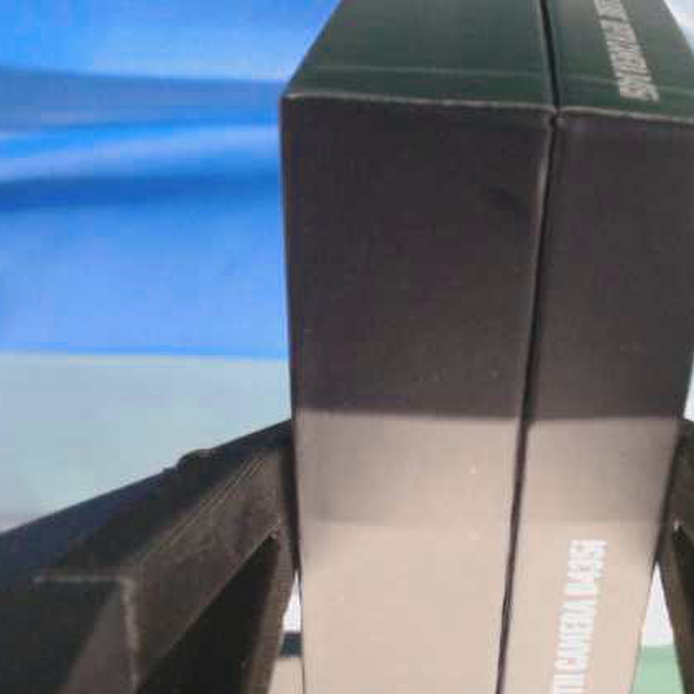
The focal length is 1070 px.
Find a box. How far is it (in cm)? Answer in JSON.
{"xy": [416, 111], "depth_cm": 10.6}
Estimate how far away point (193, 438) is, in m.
0.431
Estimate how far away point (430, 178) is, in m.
0.111
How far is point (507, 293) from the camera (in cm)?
12.1
